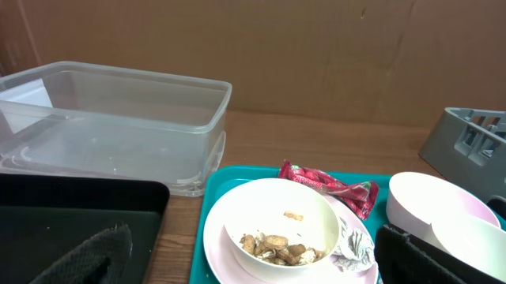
left/right distance from the fingertips to the teal tray at 231,177
Reply in plain English. -> Measured sideways from the fingers, the position of the teal tray at 231,177 is 3.3 centimetres to the left.
Up or down relative to the camera picture to get the arm pointing at the plate at 213,245? Reply in plain English. -> In image space, the end effector points at the plate at 213,245 after moving down.
Measured only along the gripper's pointing direction, how far away from the fingertips is the bowl at 424,196? Reply in plain English. -> The forward offset of the bowl at 424,196 from the gripper's fingertips along the tool axis is 20.9 centimetres.
Approach-axis distance from fingertips to the shiny red wrapper at 357,194, please. Reply in plain English. -> Projected onto the approach axis, the distance from the fingertips to the shiny red wrapper at 357,194 comes to 19.7 centimetres.
left or right of the jaws: the plate at 213,245
Reply in plain English. -> To line up with the plate at 213,245, the gripper must shift left.
